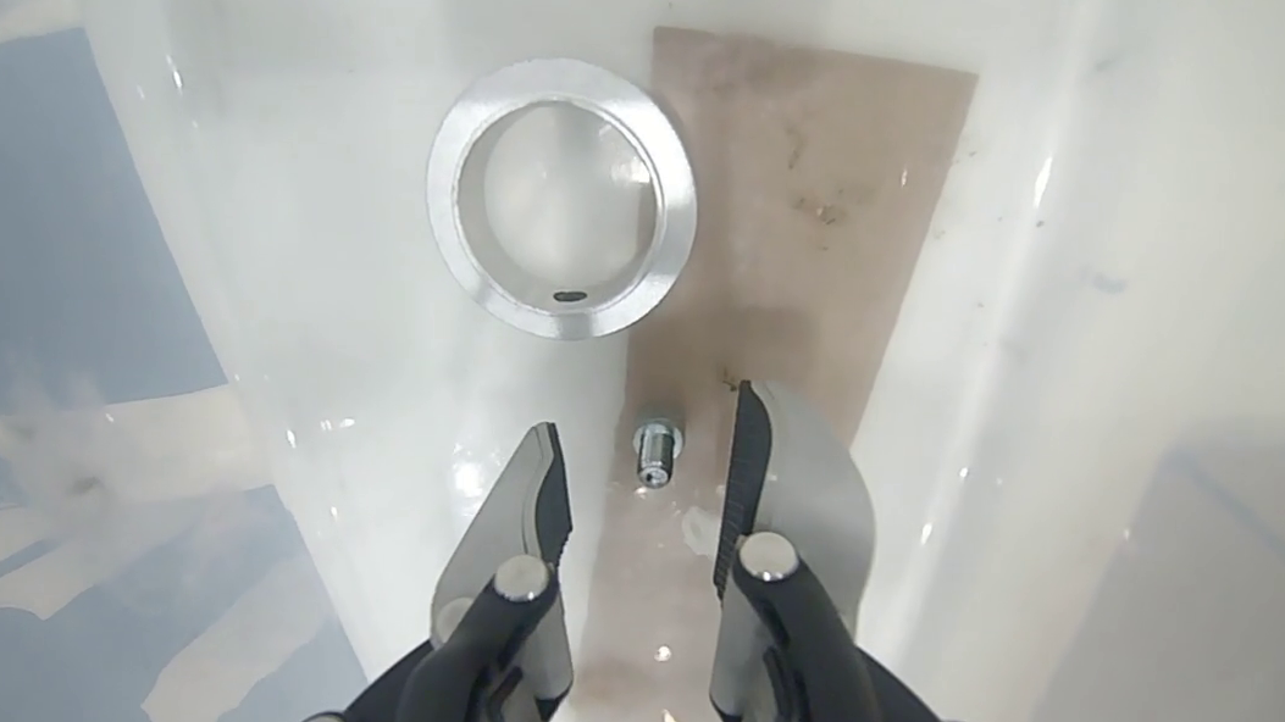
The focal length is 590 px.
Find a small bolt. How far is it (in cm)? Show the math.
Pixel: (658, 453)
Edge pixels: (658, 417), (658, 488)
Size in pixels = 488 - 417 = 71 px
Real size: about 1.7 cm
Distance = focal length * real size / size in pixels = 590 * 1.7 / 71 = 14.1 cm
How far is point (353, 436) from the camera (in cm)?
15.0
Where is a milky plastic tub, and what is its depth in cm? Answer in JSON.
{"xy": [1052, 176], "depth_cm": 11.3}
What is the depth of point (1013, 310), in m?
0.128
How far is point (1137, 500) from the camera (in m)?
0.154
